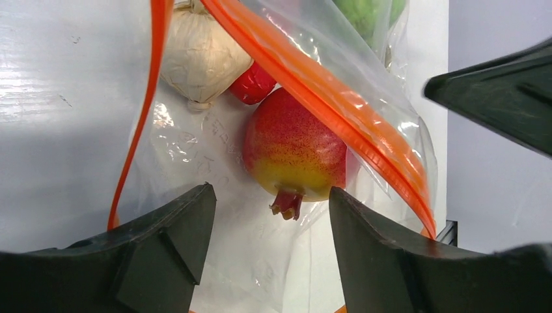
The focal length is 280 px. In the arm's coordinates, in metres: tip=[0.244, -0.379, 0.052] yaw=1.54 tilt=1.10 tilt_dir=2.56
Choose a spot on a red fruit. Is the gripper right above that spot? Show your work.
Red fruit: pixel (293, 150)
Where the gripper would land: (225, 184)
Offset right in the image: about 0.008 m
Offset up in the image: about 0.021 m
Image right, in the arm's axes = (cos(yaw), sin(yaw)) = (cos(1.54), sin(1.54)) = (0.031, 1.000)
Image up, in the arm's axes = (-sin(yaw), cos(yaw)) = (-1.000, 0.031)
Move = offset right * image right + offset up * image up = 0.008 * (0.031, 1.000) + 0.021 * (-1.000, 0.031) = (-0.021, 0.009) m
New position = tip + move = (0.244, -0.379) + (-0.021, 0.009) = (0.223, -0.370) m
Distance to move = sqrt((-0.021)^2 + 0.009^2) = 0.023 m
Lined up (within 0.02 m)? 0.023 >= 0.02, so no
